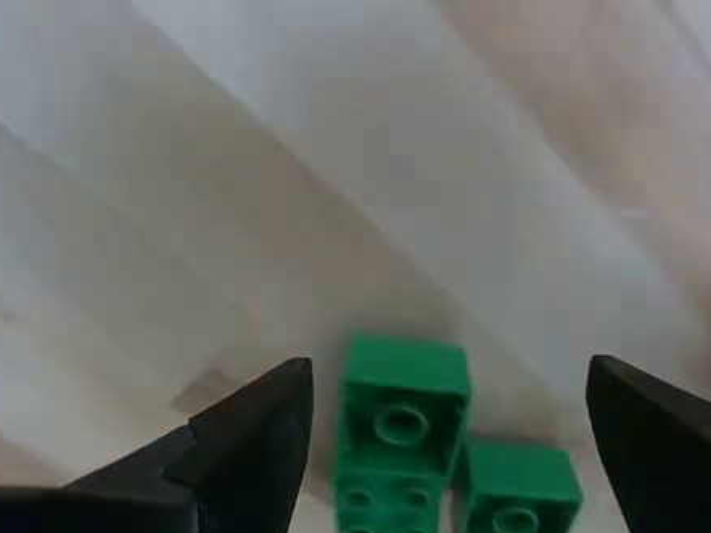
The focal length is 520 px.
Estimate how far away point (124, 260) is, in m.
0.142
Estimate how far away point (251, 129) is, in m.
0.123
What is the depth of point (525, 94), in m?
0.116
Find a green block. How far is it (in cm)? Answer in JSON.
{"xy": [520, 496], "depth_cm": 14.5}
